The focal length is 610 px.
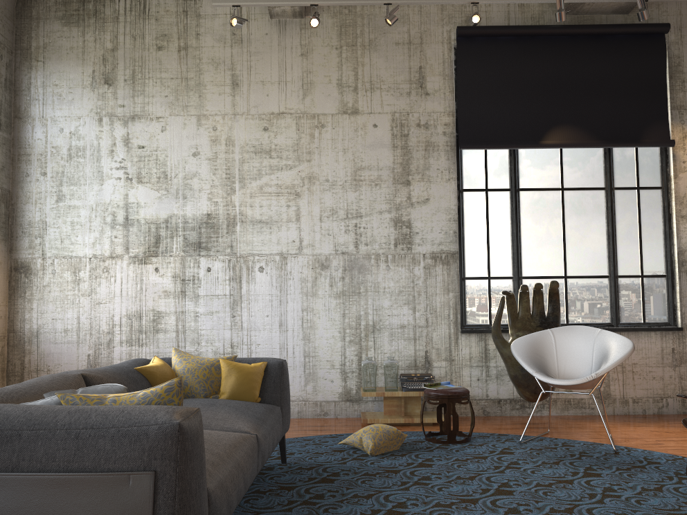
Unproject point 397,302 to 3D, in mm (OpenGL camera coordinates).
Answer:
(614, -520, -7013)

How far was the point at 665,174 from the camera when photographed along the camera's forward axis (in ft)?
23.7

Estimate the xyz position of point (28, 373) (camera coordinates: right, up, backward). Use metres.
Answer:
(-3.58, -1.32, -6.94)

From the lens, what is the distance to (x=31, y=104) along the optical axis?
724 cm

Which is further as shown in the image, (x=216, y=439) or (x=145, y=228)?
(x=145, y=228)

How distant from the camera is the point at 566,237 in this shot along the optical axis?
7190mm

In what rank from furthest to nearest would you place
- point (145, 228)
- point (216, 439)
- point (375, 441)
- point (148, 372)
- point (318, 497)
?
point (145, 228), point (375, 441), point (148, 372), point (318, 497), point (216, 439)

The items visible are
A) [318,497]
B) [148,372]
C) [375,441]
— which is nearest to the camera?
[318,497]

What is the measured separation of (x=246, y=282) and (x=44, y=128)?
298 cm

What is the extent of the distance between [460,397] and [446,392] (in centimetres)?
13

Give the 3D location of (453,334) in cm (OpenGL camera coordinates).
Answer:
(125, -88, -698)

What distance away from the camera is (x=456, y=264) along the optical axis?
706cm

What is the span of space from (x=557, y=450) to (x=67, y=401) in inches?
163

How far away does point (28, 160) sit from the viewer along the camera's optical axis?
7169mm

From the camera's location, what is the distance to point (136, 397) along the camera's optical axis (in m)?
2.29

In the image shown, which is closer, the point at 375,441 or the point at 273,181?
the point at 375,441

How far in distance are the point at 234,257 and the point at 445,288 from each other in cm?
245

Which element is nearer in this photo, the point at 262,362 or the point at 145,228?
the point at 262,362

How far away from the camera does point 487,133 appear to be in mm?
7183

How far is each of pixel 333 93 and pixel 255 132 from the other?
102 centimetres

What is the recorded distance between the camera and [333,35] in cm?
732

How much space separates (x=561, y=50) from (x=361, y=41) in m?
2.34

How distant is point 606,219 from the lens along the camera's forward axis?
23.7 ft
